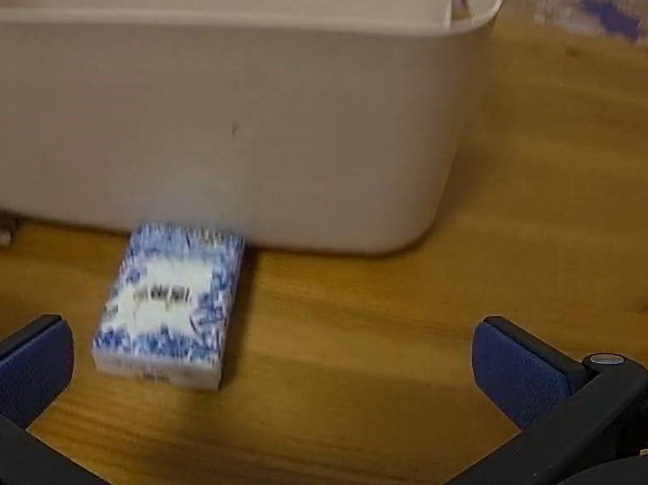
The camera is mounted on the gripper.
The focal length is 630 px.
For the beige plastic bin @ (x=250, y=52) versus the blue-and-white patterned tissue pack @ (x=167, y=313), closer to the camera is the beige plastic bin.
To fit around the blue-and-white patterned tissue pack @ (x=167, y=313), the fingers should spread 0.045 metres.
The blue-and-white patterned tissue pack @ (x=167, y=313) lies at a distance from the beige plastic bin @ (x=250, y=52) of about 0.096 metres.
